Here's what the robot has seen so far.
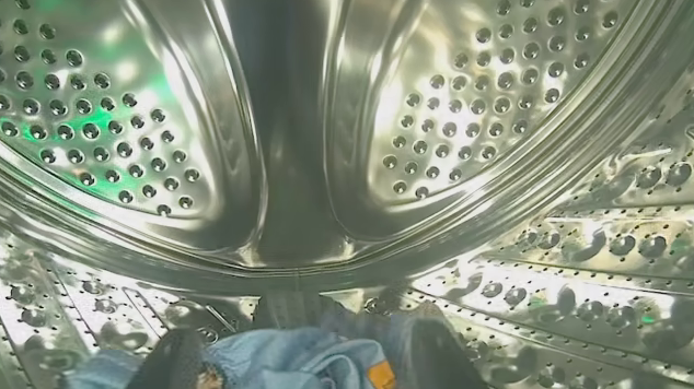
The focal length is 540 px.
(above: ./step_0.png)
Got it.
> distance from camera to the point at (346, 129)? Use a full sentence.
The point at (346, 129) has a depth from the camera of 35 cm.
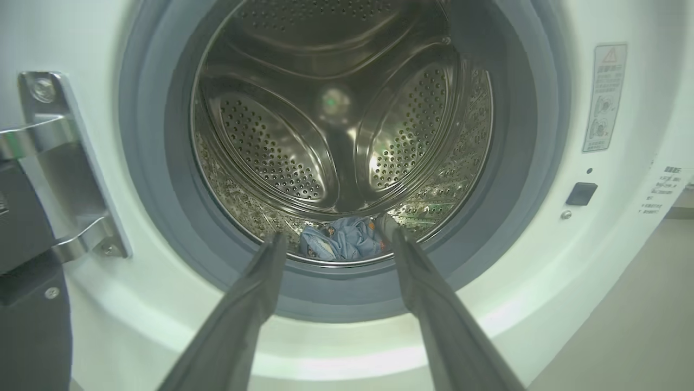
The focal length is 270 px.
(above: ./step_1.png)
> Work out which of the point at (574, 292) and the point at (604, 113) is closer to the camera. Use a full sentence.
Of the point at (574, 292) and the point at (604, 113), the camera is closer to the point at (604, 113).
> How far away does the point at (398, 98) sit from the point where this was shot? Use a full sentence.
The point at (398, 98) appears at a camera distance of 52 cm.
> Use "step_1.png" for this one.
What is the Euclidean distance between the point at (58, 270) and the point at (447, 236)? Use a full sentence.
The point at (447, 236) lies at a distance from the point at (58, 270) of about 34 cm.
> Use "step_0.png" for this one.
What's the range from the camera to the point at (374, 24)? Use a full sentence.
Along the camera's viewing axis, the point at (374, 24) is 33 cm out.
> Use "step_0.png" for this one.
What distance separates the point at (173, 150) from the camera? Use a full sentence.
Along the camera's viewing axis, the point at (173, 150) is 34 cm out.
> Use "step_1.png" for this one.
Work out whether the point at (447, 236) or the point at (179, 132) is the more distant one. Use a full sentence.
Ranking the point at (447, 236) and the point at (179, 132) by depth, the farther comes out as the point at (447, 236).
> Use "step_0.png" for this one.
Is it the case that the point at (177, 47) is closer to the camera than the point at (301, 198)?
Yes
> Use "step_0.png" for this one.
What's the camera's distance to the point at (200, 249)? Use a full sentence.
Seen from the camera, the point at (200, 249) lies at a depth of 37 cm.
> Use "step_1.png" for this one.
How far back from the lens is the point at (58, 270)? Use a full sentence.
In camera coordinates, the point at (58, 270) has a depth of 17 cm.
